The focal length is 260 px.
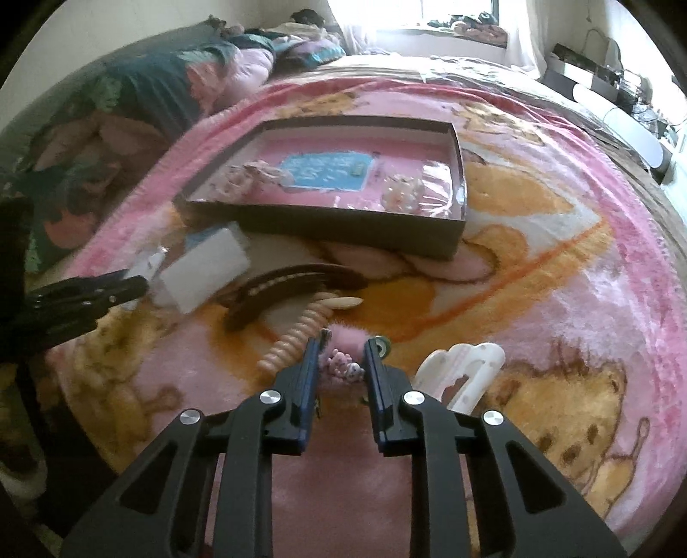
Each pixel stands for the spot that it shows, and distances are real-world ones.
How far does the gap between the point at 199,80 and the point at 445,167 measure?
1.936 feet

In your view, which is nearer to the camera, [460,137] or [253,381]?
[253,381]

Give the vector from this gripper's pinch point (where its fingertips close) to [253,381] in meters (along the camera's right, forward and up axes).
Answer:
(-0.056, 0.022, -0.026)

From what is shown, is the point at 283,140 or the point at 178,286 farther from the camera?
the point at 283,140

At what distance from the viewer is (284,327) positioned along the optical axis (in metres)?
0.175

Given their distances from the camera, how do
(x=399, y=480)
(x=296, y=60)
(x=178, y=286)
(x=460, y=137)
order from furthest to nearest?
(x=296, y=60) → (x=460, y=137) → (x=178, y=286) → (x=399, y=480)

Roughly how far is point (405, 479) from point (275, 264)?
184 mm

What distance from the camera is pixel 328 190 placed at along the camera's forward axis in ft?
0.886

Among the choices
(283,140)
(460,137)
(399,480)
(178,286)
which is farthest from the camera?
(283,140)

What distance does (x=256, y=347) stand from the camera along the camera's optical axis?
0.167 metres

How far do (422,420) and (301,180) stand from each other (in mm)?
279

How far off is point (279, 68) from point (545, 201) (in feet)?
4.228

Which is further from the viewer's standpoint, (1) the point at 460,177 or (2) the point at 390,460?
(1) the point at 460,177

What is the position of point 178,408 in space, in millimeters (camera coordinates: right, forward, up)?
(-112, 141, -88)

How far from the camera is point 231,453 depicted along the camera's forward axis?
0.050 meters

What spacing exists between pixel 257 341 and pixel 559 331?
0.222m

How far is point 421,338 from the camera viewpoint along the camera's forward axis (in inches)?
6.39

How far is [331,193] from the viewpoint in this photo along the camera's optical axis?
26.5 cm

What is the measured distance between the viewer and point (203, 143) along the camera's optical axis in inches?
18.17

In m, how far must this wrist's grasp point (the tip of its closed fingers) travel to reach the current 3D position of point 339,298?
0.046

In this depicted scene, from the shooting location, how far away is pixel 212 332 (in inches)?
6.91

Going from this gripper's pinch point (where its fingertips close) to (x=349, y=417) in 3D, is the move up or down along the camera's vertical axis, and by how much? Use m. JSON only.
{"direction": "down", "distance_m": 0.040}

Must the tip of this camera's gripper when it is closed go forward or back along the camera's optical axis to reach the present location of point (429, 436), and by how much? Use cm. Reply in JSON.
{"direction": "back", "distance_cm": 7.1}

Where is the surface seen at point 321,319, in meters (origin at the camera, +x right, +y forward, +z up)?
(-0.012, 0.165, -0.024)

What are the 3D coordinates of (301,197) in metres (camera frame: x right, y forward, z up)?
(-0.042, 0.268, 0.089)

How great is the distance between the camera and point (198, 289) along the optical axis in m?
0.185

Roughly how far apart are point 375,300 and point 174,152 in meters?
0.543
